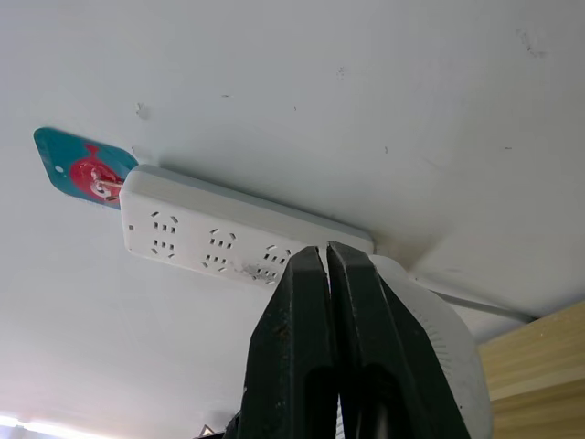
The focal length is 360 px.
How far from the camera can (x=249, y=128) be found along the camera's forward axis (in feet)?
0.665

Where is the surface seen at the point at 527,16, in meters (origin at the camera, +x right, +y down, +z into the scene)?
(0.096, -0.083, 0.144)

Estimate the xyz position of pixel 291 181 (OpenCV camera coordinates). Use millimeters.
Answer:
(-1, -23, 231)

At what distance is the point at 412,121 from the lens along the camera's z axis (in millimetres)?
186

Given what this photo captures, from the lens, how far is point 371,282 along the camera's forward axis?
7.3 cm

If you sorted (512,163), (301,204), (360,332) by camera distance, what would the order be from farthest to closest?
(301,204) → (512,163) → (360,332)

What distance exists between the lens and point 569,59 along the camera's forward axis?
0.154 meters

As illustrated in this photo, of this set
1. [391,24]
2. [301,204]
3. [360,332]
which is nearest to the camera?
[360,332]

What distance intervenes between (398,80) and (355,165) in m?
0.058

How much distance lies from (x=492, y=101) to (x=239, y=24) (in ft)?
0.412

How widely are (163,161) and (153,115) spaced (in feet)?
0.115

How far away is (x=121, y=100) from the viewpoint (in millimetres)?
199

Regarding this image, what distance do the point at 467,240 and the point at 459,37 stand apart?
14.6cm

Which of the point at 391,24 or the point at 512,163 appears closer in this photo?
the point at 391,24

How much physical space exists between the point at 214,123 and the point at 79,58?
2.95 inches

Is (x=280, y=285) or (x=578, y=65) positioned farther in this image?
(x=578, y=65)

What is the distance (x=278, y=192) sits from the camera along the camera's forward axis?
24.0 centimetres

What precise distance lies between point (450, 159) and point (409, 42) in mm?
74

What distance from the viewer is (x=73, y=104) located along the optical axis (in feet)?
0.676

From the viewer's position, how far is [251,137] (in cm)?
20.8

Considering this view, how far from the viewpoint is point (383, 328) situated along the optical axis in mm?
63

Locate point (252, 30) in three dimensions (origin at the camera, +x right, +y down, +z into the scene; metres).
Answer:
(-0.018, -0.085, 0.161)

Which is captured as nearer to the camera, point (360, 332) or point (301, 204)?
point (360, 332)
